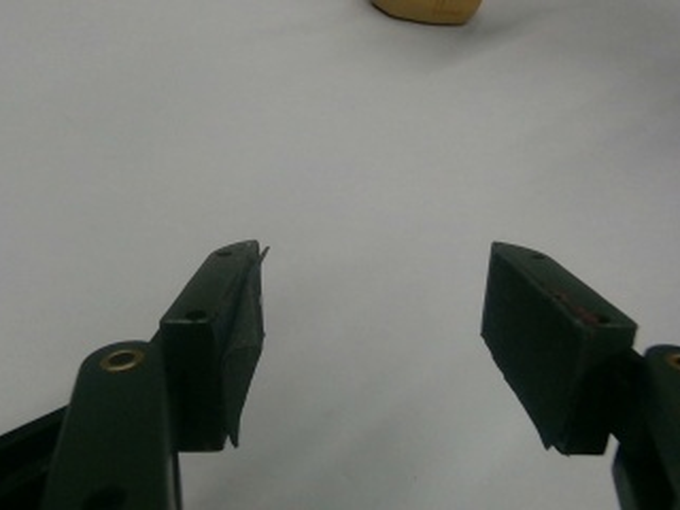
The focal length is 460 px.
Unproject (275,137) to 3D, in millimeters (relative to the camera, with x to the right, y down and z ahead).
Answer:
(-33, -60, 233)

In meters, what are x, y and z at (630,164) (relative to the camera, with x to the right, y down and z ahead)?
(0.161, -0.050, 0.258)

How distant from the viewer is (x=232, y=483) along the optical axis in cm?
14.5

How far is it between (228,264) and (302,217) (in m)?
0.12

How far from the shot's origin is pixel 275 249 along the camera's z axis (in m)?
0.20

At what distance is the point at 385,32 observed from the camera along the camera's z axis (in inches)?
11.72

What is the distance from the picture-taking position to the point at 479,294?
19.8 cm

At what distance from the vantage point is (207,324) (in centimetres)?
7.0

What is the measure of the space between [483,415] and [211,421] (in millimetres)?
124

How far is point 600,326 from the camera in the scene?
0.07m

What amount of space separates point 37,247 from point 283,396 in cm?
11.6

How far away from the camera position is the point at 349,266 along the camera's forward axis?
0.644 ft

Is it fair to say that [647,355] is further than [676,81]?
No

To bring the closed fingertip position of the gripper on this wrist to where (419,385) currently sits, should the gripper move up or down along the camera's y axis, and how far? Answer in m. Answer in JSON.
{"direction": "down", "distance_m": 0.041}

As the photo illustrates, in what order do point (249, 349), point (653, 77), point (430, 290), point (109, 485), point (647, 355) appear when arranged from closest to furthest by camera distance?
point (109, 485) → point (647, 355) → point (249, 349) → point (430, 290) → point (653, 77)

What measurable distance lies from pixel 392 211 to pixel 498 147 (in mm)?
80

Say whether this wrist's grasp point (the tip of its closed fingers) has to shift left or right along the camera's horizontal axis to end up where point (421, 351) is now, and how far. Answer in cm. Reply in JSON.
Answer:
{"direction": "right", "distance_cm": 2.5}

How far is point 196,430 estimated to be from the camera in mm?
74

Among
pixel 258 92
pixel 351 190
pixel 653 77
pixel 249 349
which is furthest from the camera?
pixel 653 77

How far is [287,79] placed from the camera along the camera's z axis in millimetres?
260

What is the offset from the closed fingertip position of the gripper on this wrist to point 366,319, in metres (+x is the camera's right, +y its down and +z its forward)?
(0.003, 0.018, 0.070)

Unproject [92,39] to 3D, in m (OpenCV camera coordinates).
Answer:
(-0.140, -0.122, 0.256)

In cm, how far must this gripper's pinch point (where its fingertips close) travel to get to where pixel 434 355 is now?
7.8

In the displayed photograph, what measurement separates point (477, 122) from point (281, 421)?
0.19 metres

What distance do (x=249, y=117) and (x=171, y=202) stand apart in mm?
66

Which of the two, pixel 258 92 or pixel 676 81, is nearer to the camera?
pixel 258 92

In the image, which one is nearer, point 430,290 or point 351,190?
point 430,290
